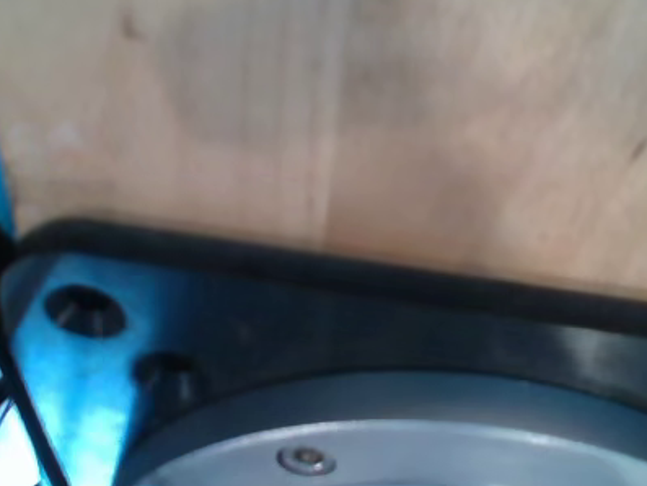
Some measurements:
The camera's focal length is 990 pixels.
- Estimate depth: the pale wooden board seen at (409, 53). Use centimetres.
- Depth: 10.3 cm.
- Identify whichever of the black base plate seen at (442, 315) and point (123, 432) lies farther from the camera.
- Point (123, 432) lies farther out.
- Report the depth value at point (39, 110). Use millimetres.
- Roughly 115 mm.
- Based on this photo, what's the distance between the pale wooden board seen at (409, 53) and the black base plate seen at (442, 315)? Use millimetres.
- Roughly 37 mm in a straight line.
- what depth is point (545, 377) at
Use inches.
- I'd estimate 5.2 in.
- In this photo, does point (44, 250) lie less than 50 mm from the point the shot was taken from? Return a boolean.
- false
